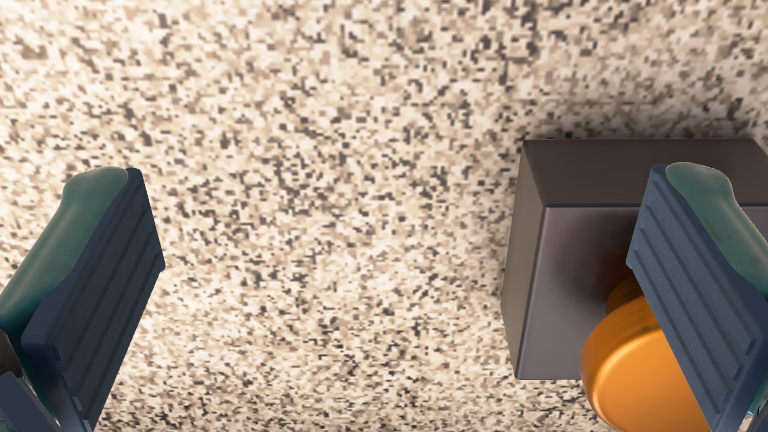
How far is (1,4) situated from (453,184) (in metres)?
0.155

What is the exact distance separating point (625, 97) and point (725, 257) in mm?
128

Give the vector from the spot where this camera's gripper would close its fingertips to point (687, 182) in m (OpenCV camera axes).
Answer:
(0.052, -0.006, -0.015)

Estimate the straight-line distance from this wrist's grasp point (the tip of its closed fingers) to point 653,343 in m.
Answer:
0.093

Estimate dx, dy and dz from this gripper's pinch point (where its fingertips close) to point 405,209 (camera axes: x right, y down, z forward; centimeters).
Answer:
(0.5, -0.2, 11.4)

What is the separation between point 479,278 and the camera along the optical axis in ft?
0.891

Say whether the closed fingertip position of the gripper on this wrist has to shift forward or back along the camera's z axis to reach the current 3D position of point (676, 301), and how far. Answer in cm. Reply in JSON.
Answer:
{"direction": "back", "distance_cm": 1.8}

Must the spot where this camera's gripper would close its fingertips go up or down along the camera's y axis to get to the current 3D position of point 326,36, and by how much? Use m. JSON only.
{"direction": "up", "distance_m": 0.055}

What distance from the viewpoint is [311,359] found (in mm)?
300

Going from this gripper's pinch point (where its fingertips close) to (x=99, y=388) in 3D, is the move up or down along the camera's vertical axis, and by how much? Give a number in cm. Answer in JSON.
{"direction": "down", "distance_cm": 2.8}

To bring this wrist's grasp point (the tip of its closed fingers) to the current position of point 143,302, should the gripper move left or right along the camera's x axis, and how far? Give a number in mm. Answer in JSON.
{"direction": "left", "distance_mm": 48}

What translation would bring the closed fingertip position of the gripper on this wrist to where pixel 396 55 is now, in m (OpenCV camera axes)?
(0.001, -0.050, 0.078)

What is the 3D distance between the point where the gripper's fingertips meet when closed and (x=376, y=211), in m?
0.115

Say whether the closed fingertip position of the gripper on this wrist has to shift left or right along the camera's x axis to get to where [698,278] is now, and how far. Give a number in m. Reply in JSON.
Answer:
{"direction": "right", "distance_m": 0.049}

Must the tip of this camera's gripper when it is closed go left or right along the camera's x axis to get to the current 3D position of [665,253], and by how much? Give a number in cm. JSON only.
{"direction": "right", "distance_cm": 4.8}

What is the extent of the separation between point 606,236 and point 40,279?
0.160 metres

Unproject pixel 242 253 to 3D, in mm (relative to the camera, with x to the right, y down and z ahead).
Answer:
(-55, 15, 263)

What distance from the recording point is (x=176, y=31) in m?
0.210

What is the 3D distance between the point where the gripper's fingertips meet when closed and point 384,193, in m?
0.110

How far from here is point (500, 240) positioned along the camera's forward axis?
260mm
